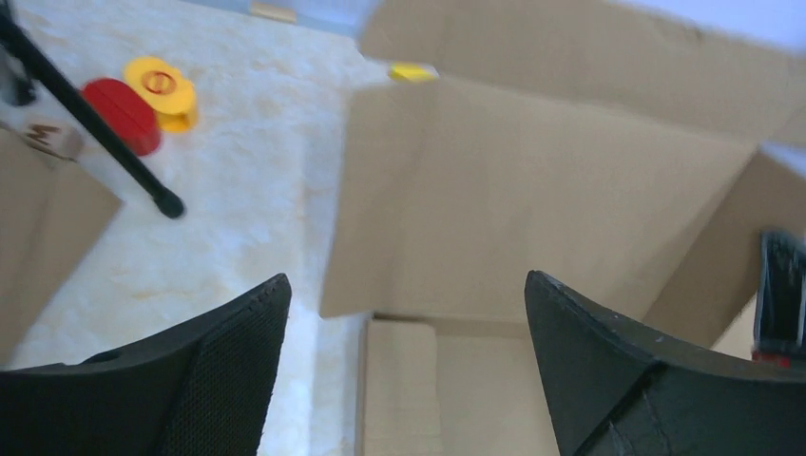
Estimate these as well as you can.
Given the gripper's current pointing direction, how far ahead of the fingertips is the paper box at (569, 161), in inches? Roughly 5.2 inches.
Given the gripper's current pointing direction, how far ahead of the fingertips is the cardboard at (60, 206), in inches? Roughly 4.2 inches.
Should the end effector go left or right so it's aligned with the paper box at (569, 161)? Right, as far as I can tell.
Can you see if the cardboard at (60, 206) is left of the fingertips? yes
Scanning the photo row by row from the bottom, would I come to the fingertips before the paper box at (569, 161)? Yes.
